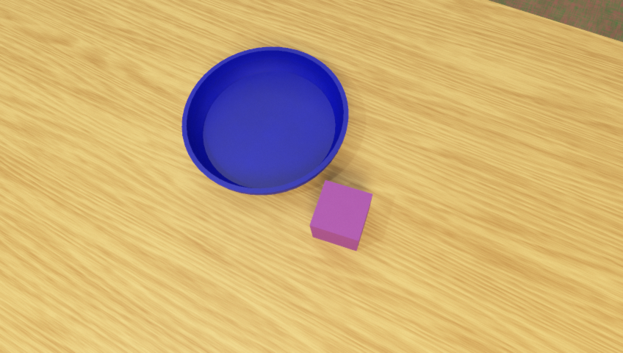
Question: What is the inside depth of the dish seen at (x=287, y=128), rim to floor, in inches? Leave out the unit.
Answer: 1

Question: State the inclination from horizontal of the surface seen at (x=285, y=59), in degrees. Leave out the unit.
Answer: 73

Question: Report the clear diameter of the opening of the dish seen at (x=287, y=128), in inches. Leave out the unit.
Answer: 5

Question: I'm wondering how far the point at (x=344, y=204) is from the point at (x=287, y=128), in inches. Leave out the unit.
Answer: 4

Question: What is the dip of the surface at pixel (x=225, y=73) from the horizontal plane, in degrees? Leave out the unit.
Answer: 72

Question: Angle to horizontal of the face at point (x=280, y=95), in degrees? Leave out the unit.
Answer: 0

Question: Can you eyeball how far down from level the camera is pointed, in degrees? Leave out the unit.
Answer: 68

